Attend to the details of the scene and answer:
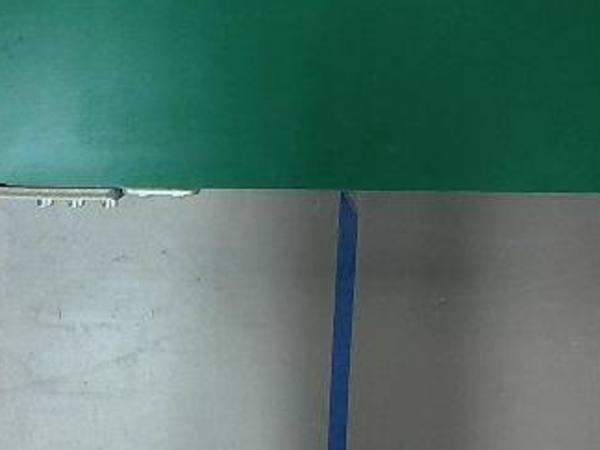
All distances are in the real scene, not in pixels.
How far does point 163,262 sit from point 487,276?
0.17 m

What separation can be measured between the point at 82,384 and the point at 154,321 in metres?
0.05

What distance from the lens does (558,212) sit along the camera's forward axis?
1.502 feet

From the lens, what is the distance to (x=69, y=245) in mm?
448

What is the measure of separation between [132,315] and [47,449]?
8.8cm

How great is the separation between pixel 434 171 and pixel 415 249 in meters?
0.09

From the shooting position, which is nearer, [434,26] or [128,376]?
[434,26]

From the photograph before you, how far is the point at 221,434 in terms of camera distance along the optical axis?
471 mm

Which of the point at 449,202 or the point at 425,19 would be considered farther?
the point at 449,202

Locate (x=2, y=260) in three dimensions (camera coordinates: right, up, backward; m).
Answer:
(-0.156, -0.018, -0.448)

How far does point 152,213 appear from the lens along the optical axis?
44.7 centimetres

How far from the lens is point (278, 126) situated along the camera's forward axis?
37.5 cm

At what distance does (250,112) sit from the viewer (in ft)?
1.22

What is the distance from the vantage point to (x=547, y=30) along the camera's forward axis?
14.74 inches

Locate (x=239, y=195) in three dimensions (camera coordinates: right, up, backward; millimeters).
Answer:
(-32, 16, -448)

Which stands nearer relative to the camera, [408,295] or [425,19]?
[425,19]

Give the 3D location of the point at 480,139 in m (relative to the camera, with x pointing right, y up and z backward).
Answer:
(0.080, 0.038, -0.380)

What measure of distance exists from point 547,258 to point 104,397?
9.77 inches

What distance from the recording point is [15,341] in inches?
17.94

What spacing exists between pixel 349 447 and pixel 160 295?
0.13 m

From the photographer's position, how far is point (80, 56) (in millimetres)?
366
